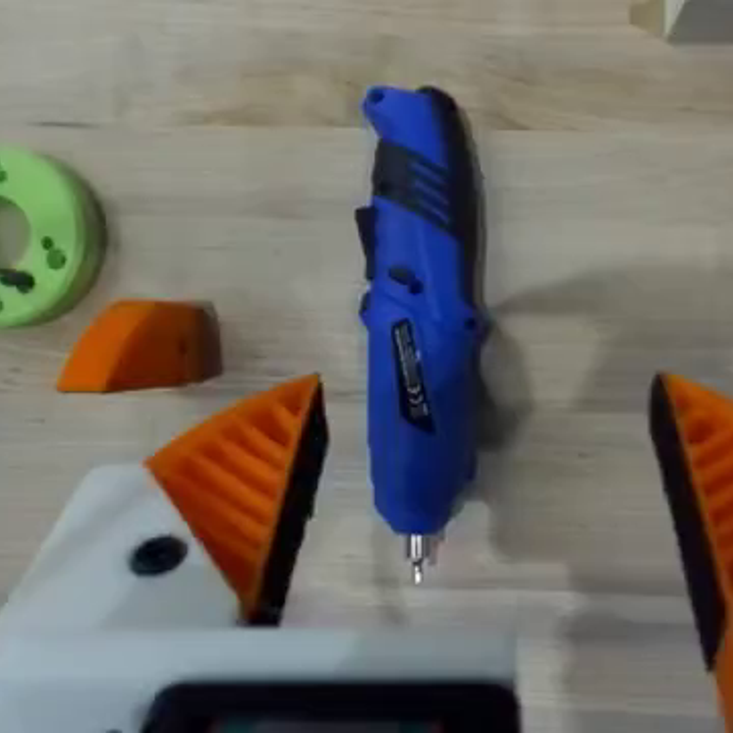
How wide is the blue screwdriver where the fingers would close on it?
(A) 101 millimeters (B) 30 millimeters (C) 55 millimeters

C

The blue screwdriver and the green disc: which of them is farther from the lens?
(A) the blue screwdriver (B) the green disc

B

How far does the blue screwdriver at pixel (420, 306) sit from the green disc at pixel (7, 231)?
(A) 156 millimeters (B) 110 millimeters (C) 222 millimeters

C

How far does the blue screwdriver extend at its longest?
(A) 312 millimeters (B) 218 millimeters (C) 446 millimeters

B

